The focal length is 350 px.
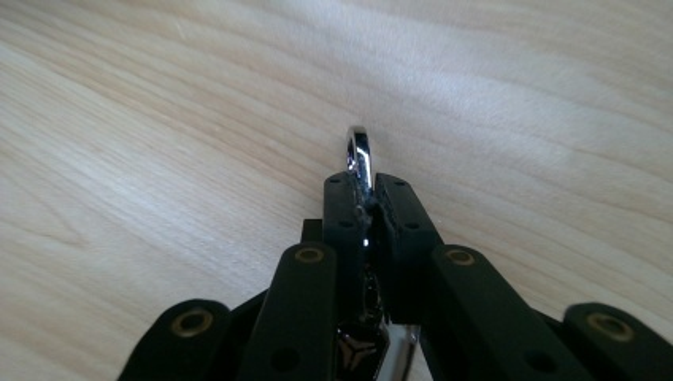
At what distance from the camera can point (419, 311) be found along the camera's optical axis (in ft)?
0.266

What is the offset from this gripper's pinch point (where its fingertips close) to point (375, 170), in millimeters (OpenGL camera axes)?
(5, 15, -5)

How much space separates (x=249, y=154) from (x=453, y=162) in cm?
7.1

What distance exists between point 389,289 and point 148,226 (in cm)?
8.9

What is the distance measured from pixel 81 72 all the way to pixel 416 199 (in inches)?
4.75

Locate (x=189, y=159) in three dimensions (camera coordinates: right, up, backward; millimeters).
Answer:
(-51, 11, -120)

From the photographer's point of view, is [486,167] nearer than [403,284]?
No

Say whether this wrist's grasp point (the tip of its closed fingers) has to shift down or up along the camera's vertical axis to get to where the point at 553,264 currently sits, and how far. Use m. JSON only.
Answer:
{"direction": "down", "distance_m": 0.018}

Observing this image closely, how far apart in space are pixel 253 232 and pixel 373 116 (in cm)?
5.8

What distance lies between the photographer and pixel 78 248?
0.121 m

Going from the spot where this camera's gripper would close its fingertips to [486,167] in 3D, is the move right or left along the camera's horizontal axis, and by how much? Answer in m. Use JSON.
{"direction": "right", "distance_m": 0.044}

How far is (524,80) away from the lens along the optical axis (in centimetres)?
12.0

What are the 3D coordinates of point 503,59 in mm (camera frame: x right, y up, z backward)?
(59, 46, -119)

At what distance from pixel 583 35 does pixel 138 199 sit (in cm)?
16.6

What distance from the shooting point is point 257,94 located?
0.119 m

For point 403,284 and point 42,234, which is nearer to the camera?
point 403,284

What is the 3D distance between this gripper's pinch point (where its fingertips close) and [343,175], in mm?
15

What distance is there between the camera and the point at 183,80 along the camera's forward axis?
11.9cm

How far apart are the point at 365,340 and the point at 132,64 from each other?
11.7cm

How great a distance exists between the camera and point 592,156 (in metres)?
0.121

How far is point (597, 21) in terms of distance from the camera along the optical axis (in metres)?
0.120

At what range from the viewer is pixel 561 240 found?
0.400ft

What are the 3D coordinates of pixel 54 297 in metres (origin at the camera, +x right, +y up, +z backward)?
(-0.100, -0.038, -0.121)

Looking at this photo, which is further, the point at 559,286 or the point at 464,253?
the point at 559,286

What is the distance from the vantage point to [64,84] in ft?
0.389
